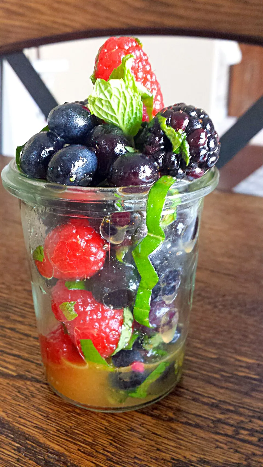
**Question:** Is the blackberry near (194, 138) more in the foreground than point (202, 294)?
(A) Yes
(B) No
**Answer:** A

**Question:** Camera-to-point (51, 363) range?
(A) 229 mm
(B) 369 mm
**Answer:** A

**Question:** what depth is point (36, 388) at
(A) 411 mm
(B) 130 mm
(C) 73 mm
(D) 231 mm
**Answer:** D

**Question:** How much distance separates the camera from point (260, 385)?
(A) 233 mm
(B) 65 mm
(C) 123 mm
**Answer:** A

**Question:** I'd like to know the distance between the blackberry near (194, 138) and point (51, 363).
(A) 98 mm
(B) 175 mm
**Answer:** A

